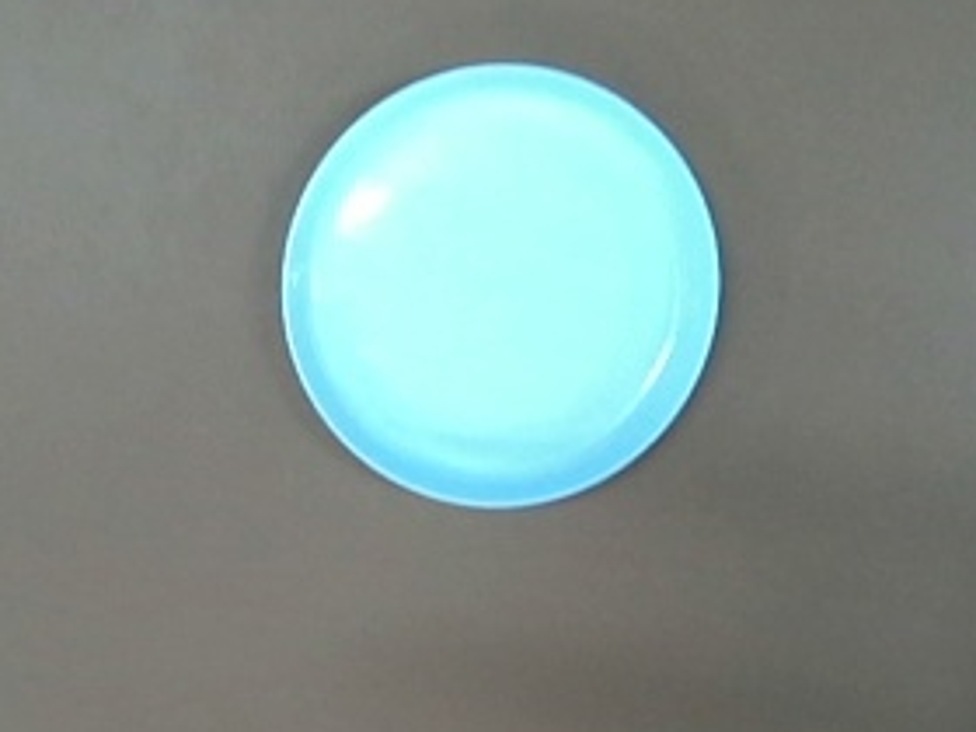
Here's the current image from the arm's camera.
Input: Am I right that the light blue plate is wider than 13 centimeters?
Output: Yes
